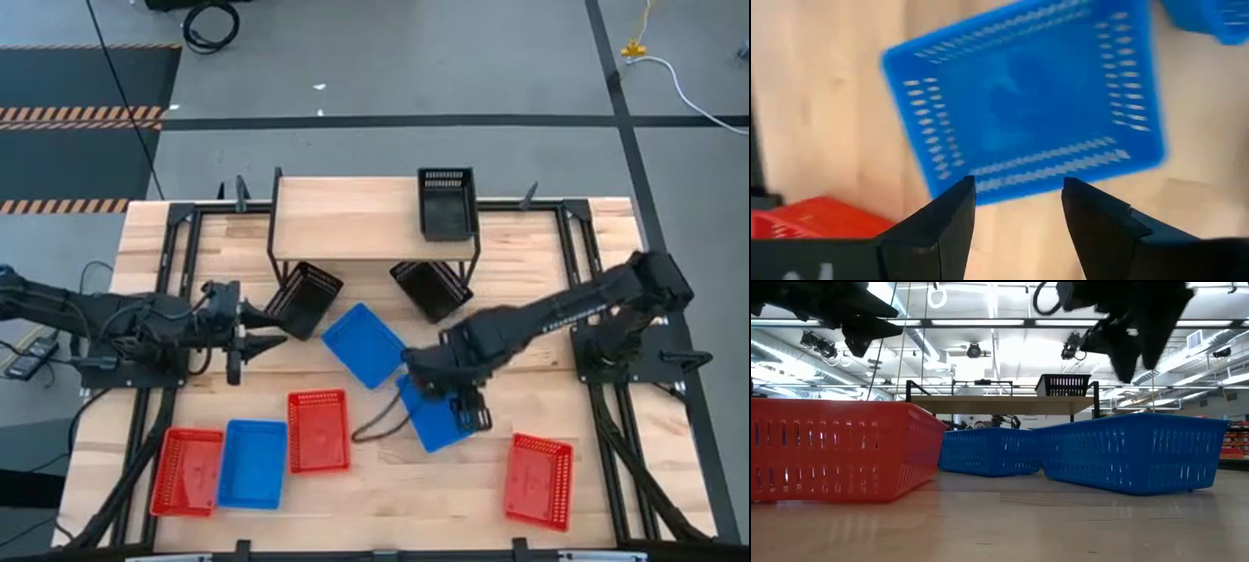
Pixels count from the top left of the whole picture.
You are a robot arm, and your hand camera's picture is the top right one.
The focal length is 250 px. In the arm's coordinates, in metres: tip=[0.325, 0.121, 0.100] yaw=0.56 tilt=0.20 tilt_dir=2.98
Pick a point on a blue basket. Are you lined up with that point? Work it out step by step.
Blue basket: at (1032, 101)
Where the gripper would land: (1030, 136)
Gap right in the picture ≈ 0.001 m
Gap up in the picture ≈ 0.029 m
Picture right, in the arm's axes = (cos(yaw), sin(yaw)) = (cos(0.56), sin(0.56)) = (0.847, 0.531)
Picture up, in the arm's axes = (-sin(yaw), cos(yaw)) = (-0.531, 0.847)
Move = gap right × picture right + gap up × picture up = 0.001 × (0.847, 0.531) + 0.029 × (-0.531, 0.847) = (-0.015, 0.025) m
Goal = tip + move = (0.325, 0.121) + (-0.015, 0.025) = (0.310, 0.146) m
Distance to move = √((-0.015)² + 0.025²) = 0.029 m
Lined up (within 0.02 m)? 0.029 ≥ 0.02, so no
